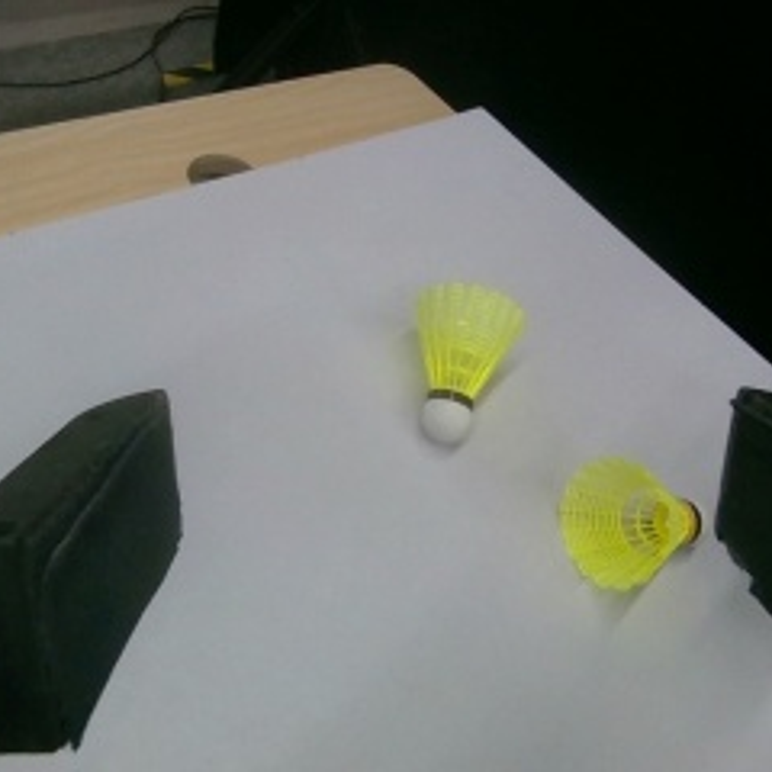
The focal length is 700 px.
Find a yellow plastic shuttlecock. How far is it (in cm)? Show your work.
Position in the image: (471, 320)
Edges: (469, 284), (469, 422)
Span in the image = 422 - 284 = 138 px
Physical span ≈ 7.4 cm
Depth = focal length · physical span / span in the image = 700 · 7.4 / 138 = 37.5 cm
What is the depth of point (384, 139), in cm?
52.8
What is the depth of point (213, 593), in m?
0.29
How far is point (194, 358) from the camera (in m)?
0.36
